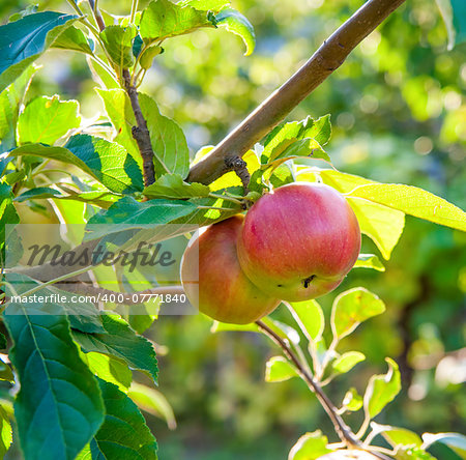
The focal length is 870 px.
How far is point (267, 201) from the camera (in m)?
0.497
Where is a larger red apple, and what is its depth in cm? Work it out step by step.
Position in the image: (299, 241)
Edge pixels: (248, 276), (350, 207)
Span in the image = √((350 - 248)² + (276 - 207)²) = 123 px
True span ≈ 7.0 cm
Distance from the camera = focal length · true span / span in the image = 870 · 7.0 / 123 = 49.5 cm
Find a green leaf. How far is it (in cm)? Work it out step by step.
Position in the image: (93, 161)
Edge pixels: (16, 148), (141, 175)
Span in the image = √((141 - 16)² + (175 - 148)²) = 128 px
True span ≈ 7.7 cm
Distance from the camera = focal length · true span / span in the image = 870 · 7.7 / 128 = 52.3 cm
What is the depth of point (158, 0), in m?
0.491
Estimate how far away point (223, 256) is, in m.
0.531
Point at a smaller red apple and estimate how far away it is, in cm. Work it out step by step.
Position in the image: (222, 277)
Edge pixels: (202, 232), (243, 323)
Span in the image = √((243 - 202)² + (323 - 232)²) = 100 px
True span ≈ 6.2 cm
Distance from the camera = focal length · true span / span in the image = 870 · 6.2 / 100 = 53.9 cm
